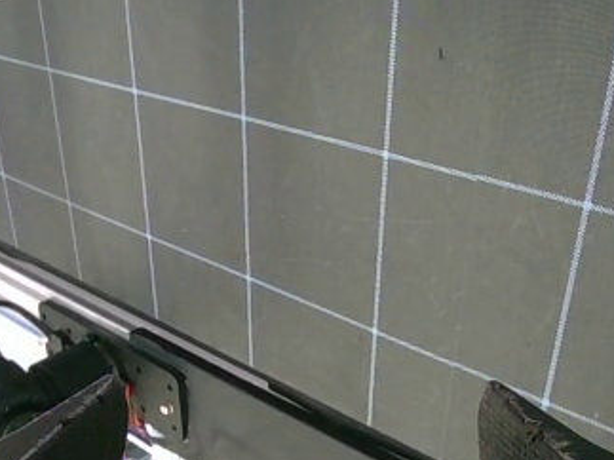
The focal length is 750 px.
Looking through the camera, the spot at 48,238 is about 26 inches away.
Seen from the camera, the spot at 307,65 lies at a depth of 16 inches.
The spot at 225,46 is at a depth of 18 inches.
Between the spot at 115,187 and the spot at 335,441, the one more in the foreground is the spot at 335,441.
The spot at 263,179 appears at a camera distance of 18 inches.
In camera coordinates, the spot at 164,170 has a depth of 21 inches.
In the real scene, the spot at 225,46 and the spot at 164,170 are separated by 4 inches, point to point.
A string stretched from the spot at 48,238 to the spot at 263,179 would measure 11 inches.
